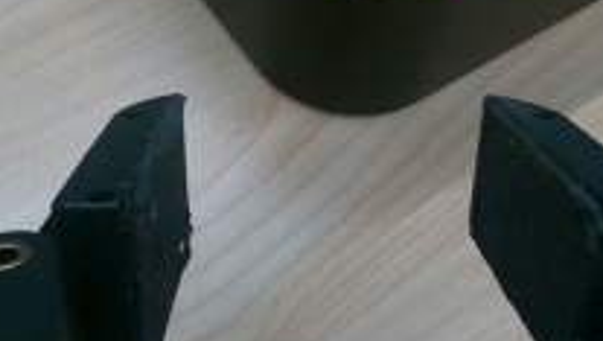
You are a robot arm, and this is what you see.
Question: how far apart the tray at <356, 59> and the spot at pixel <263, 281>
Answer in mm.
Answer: 73

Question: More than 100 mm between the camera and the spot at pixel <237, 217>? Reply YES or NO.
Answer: YES.

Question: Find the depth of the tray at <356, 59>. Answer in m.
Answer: 0.194

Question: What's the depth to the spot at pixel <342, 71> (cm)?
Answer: 20.1

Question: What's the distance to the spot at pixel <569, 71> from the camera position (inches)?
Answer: 9.6

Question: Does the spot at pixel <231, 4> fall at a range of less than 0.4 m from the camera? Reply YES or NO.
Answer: YES.

